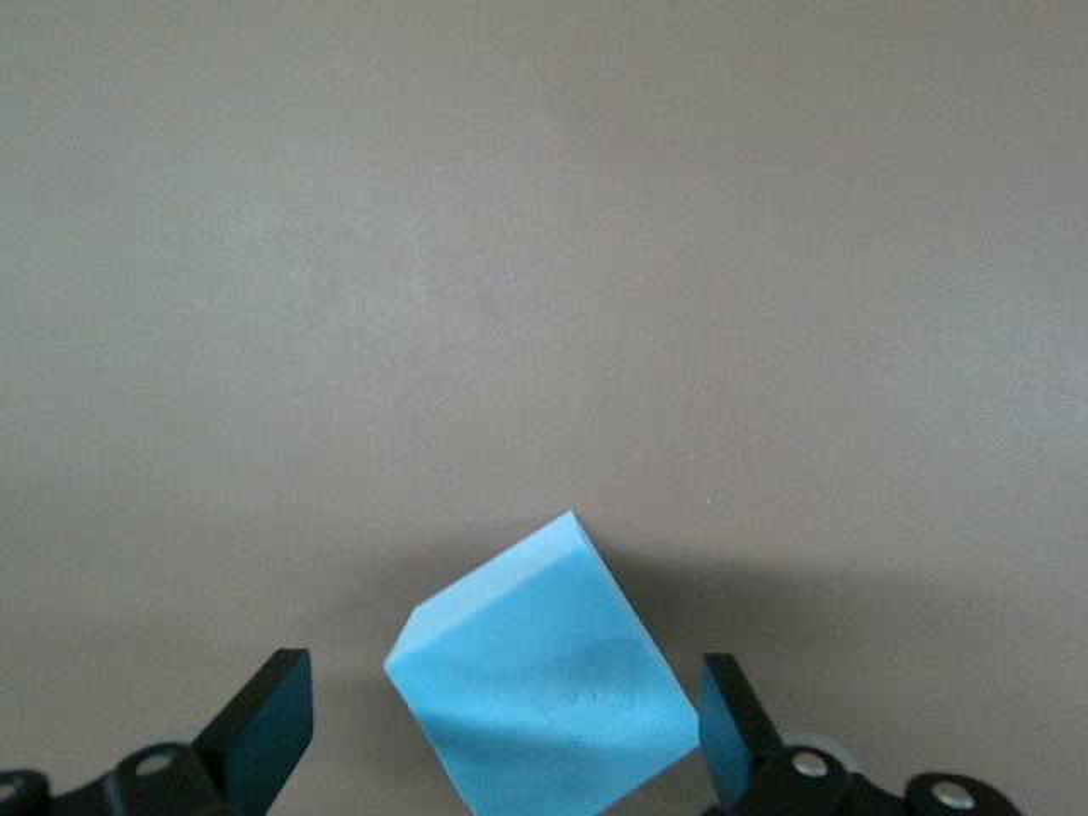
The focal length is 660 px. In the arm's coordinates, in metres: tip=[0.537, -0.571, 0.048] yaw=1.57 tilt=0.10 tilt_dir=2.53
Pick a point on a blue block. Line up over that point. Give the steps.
Blue block: pixel (544, 682)
Spot straight below the gripper: (507, 664)
Gap right in the picture ≈ 0.008 m
Gap up in the picture ≈ -0.001 m
Picture right, in the arm's axes = (cos(yaw), sin(yaw)) = (cos(1.57), sin(1.57)) = (0.001, 1.000)
Picture up, in the arm's axes = (-sin(yaw), cos(yaw)) = (-1.000, 0.001)
Move = gap right × picture right + gap up × picture up = 0.008 × (0.001, 1.000) + (-0.001) × (-1.000, 0.001) = (0.001, 0.008) m
Target = tip + move = (0.537, -0.571) + (0.001, 0.008) = (0.538, -0.563) m
Distance to move = √(0.001² + 0.008²) = 0.008 m
Lined up before moving (within 0.02 m)? 0.008 < 0.02, so yes
